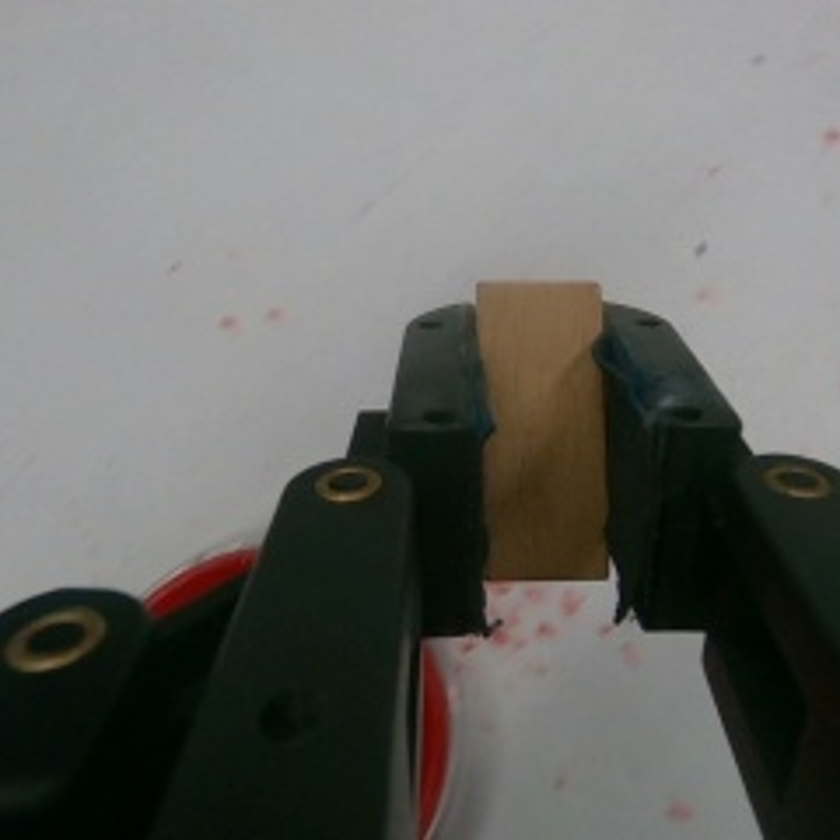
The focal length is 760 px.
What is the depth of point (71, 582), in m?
0.175
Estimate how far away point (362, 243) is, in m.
0.201
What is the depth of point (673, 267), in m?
0.194
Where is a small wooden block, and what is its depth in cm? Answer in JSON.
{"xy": [544, 435], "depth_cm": 10.0}
